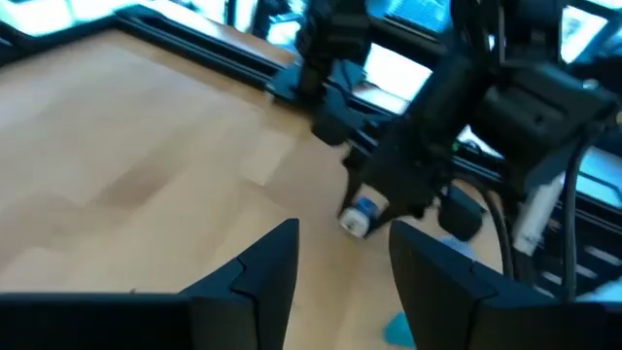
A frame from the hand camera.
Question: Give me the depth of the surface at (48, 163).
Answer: 0.335 m.

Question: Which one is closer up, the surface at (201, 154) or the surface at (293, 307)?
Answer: The surface at (293, 307).

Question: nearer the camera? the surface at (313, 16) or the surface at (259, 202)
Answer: The surface at (259, 202).

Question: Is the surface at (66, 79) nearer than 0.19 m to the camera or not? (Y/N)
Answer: N.

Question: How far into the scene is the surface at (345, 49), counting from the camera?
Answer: 0.453 m.

